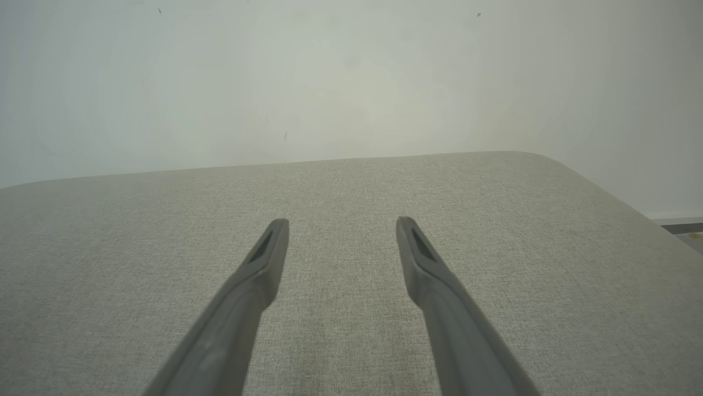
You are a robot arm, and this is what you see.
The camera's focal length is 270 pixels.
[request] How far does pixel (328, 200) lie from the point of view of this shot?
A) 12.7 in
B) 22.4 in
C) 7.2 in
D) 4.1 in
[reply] A
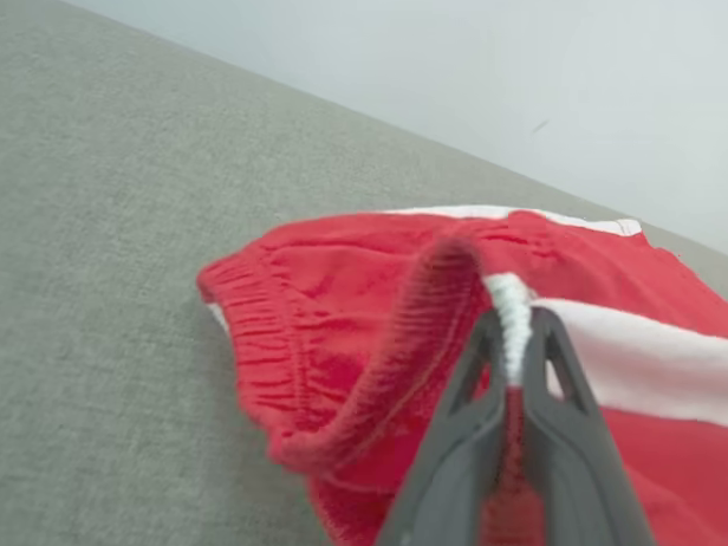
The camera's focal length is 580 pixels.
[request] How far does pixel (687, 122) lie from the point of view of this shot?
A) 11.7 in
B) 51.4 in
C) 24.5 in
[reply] C
